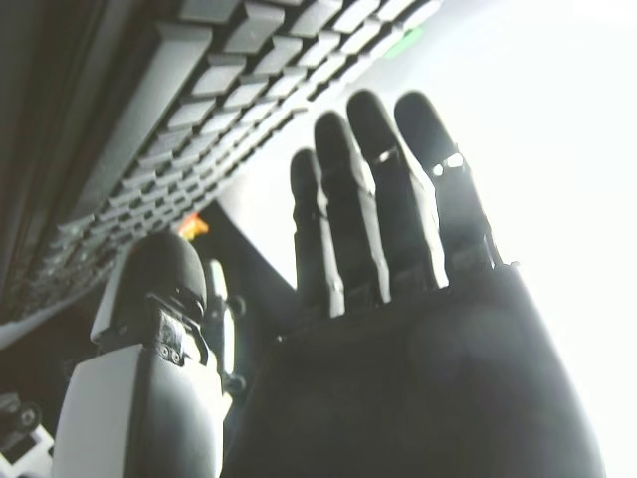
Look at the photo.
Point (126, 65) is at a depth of 75 mm.
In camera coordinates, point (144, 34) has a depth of 69 mm.
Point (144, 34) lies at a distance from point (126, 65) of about 10 mm.
